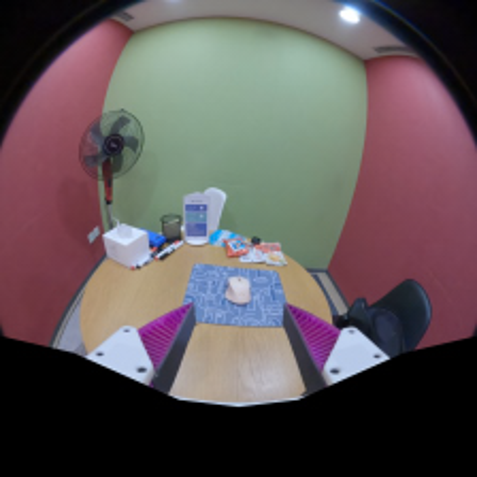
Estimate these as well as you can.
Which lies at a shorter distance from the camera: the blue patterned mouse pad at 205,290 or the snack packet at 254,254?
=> the blue patterned mouse pad
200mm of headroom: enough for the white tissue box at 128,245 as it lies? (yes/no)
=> yes
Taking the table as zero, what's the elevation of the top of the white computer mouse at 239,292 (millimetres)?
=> 48mm
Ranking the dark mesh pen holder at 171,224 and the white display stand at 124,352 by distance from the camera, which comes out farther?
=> the dark mesh pen holder
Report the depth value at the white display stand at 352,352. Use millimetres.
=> 69mm
